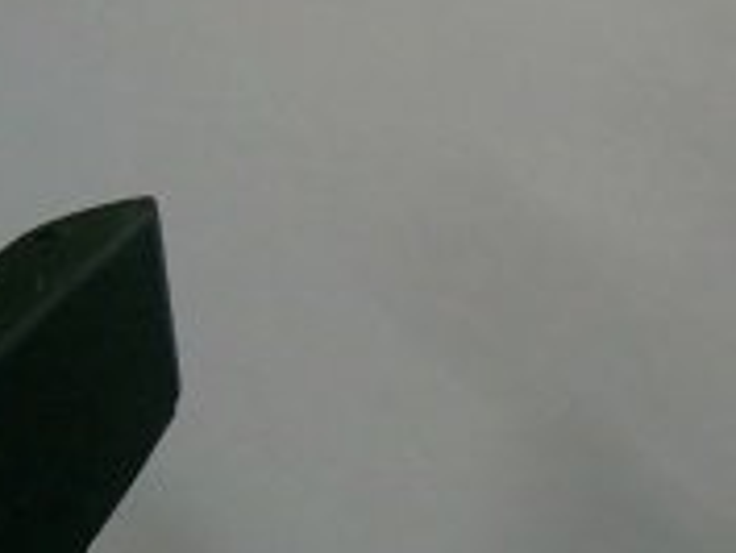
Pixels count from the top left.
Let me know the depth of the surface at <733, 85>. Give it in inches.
8.2 inches
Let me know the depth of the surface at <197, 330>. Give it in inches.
8.8 inches
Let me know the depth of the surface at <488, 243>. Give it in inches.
8.3 inches
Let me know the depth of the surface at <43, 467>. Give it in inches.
3.0 inches
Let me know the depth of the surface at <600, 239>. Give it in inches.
7.9 inches
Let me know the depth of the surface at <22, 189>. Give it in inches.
10.2 inches
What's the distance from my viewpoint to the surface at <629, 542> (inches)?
6.8 inches
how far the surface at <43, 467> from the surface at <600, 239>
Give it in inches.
5.8 inches
